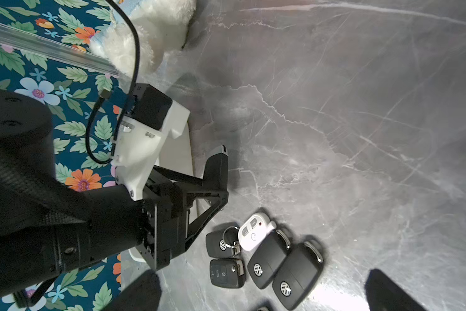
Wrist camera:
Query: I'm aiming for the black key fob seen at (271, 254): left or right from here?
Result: Right, I think.
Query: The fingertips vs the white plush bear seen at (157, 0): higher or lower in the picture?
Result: The fingertips are lower in the picture.
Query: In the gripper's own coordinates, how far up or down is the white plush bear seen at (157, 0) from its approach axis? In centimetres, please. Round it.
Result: Shift 14 centimetres up.
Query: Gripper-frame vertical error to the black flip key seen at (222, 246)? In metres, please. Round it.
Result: The gripper should go 0.13 metres down.
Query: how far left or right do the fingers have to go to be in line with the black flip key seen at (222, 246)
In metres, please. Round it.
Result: Around 0.04 metres to the left.
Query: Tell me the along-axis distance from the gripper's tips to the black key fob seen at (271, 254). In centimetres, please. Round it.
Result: That'd be 10 centimetres.
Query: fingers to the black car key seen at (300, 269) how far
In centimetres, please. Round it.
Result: I'd put it at 13 centimetres.
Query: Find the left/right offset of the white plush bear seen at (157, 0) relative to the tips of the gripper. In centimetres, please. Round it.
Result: Roughly 14 centimetres to the left.
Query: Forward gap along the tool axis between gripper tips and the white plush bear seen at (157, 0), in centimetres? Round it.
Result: Something like 30 centimetres.
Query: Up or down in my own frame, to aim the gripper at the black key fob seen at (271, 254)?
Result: In the gripper's own frame, the vertical direction toward the black key fob seen at (271, 254) is down.
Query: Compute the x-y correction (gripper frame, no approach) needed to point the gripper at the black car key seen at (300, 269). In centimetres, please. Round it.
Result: The gripper should go 4 centimetres to the right and 9 centimetres down.
